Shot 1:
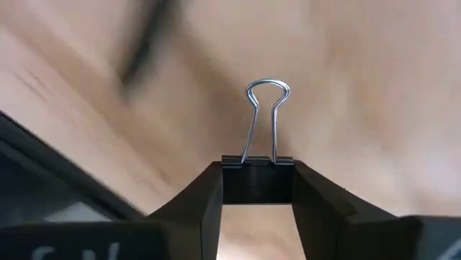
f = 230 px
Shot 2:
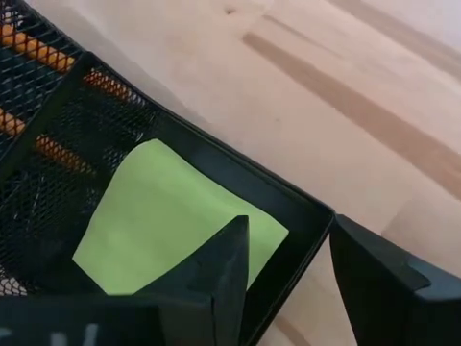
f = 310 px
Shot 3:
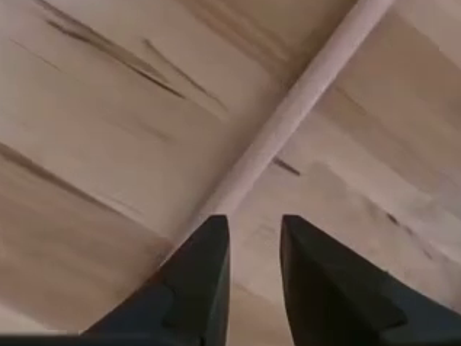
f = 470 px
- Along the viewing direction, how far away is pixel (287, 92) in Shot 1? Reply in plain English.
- 109 millimetres or so.
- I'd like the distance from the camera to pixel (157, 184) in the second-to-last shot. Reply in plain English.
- Somewhere near 142 millimetres.
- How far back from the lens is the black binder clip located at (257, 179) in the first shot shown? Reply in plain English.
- It's roughly 99 millimetres from the lens.
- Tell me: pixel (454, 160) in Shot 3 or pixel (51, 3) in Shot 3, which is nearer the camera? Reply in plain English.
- Looks like pixel (51, 3) in Shot 3.
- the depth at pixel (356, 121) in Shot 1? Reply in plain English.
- Roughly 117 millimetres.
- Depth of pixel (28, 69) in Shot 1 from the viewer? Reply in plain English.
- 100 millimetres, roughly.
